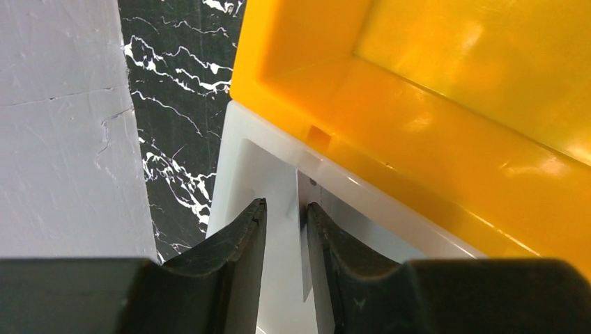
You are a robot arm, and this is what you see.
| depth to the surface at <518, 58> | 11.4 centimetres |
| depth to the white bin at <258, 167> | 12.8 centimetres |
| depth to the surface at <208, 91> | 21.5 centimetres |
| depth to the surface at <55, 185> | 25.1 centimetres |
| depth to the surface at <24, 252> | 25.2 centimetres |
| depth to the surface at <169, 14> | 20.6 centimetres |
